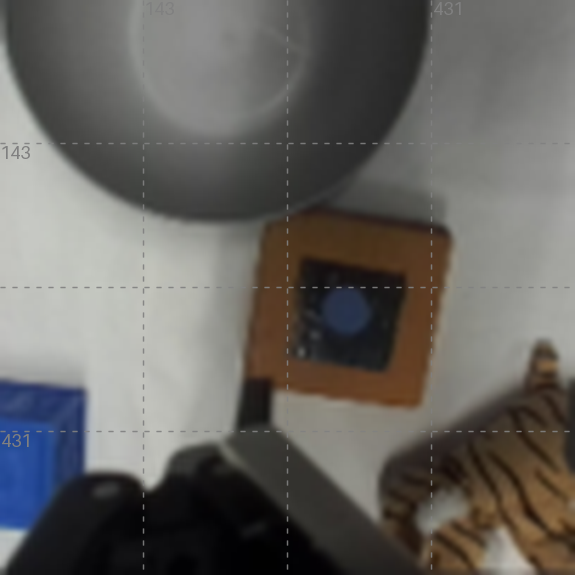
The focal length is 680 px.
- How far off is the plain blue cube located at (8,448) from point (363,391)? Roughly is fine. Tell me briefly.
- approx 0.18 m
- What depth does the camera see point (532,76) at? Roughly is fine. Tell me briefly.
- Maybe 0.35 m.
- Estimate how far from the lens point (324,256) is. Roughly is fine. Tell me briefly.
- It's roughly 0.33 m from the lens.
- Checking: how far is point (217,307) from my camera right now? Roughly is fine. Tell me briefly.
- Its depth is about 0.37 m.
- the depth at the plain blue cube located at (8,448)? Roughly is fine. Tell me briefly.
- Roughly 0.33 m.
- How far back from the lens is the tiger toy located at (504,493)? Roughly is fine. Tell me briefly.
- 0.32 m from the camera.
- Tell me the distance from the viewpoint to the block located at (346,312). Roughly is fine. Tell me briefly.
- Close to 0.33 m.
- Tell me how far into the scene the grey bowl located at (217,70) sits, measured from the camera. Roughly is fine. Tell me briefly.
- Roughly 0.35 m.
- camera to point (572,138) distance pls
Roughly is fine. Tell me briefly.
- Around 0.36 m.
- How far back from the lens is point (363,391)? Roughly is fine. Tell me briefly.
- It's roughly 0.34 m from the lens.
